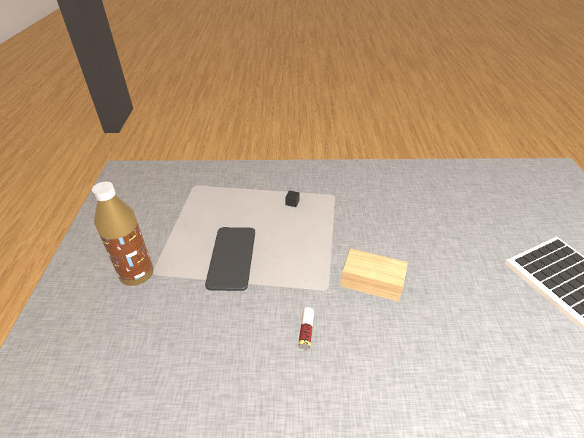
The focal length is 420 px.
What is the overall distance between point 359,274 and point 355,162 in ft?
1.26

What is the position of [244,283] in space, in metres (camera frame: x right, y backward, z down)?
(-0.082, -0.715, 0.111)

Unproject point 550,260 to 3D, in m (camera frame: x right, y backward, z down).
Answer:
(0.457, -0.738, 0.073)

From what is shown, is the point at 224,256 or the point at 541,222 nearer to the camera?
the point at 224,256

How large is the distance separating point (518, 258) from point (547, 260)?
48 mm

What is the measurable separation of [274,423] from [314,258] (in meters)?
0.30

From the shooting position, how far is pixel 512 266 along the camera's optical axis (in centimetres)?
74.0

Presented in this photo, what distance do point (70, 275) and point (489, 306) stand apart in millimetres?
724

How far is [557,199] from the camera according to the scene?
2.909ft

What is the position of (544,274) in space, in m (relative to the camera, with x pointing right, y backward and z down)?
(0.434, -0.717, 0.096)

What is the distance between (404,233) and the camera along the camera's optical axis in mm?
814

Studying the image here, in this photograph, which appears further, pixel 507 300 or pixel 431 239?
pixel 431 239

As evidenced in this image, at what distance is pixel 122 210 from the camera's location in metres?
0.64

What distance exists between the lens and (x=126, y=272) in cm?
70.0

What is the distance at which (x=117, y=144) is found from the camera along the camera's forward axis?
2267mm

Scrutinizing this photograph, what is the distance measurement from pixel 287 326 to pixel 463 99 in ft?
7.94

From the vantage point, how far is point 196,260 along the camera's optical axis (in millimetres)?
767

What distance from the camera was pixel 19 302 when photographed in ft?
4.92

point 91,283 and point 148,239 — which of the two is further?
point 148,239

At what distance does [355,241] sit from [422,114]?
192.9cm

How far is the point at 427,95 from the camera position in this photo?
266.8 cm
